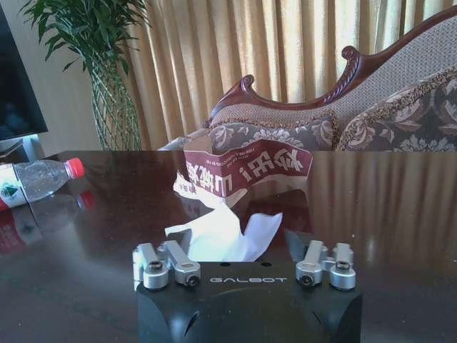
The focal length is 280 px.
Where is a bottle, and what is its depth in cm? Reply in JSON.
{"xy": [26, 182], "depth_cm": 40.7}
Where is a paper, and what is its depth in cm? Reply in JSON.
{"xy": [218, 241], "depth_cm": 22.9}
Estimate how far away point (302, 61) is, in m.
1.979
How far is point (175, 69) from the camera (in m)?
2.407
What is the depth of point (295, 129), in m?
1.418
